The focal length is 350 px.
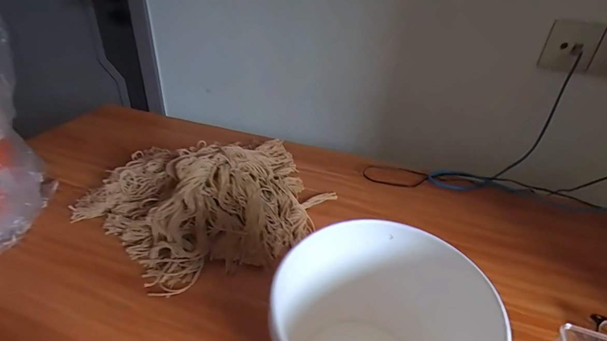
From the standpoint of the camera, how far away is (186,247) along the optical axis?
462 millimetres

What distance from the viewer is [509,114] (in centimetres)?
82.7

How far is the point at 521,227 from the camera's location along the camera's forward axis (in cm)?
55.1

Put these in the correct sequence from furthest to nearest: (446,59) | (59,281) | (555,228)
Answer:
(446,59), (555,228), (59,281)

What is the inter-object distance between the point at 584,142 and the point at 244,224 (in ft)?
2.377

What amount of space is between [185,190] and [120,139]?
360mm

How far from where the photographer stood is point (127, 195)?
21.47 inches

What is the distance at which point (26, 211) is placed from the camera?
0.483m

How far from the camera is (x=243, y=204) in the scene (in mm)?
498

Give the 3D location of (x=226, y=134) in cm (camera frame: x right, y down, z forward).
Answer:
(-18.0, -8.5, 82.3)

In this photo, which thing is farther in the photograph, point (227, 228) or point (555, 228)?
point (555, 228)

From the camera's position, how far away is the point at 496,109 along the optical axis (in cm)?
83.6

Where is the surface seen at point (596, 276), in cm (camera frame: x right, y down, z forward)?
(39.5, 14.4, 47.5)

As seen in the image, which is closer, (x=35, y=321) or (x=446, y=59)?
(x=35, y=321)

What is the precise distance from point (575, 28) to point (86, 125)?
987 mm

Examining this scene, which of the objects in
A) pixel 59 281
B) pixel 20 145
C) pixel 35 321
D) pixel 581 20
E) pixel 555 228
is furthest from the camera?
pixel 581 20

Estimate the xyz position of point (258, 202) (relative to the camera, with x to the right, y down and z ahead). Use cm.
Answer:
(-6.5, 4.7, 50.5)

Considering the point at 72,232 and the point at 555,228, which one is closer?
the point at 72,232

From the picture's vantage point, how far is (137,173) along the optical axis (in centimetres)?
55.2

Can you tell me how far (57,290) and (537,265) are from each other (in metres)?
0.623

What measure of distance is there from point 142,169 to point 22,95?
428mm

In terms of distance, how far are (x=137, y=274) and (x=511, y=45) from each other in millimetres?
797

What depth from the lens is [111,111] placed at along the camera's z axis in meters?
0.823
